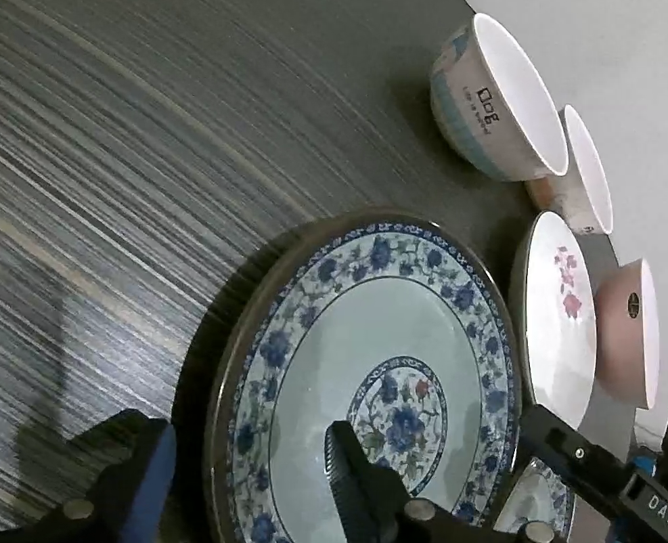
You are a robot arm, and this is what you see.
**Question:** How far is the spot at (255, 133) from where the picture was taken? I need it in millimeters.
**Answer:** 180

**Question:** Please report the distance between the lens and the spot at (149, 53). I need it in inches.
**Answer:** 6.1

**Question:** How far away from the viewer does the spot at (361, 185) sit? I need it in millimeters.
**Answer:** 213

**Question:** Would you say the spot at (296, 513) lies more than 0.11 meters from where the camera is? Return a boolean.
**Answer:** true

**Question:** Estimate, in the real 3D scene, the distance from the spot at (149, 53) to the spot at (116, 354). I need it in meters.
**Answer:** 0.131

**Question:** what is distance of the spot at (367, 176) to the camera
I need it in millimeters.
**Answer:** 217

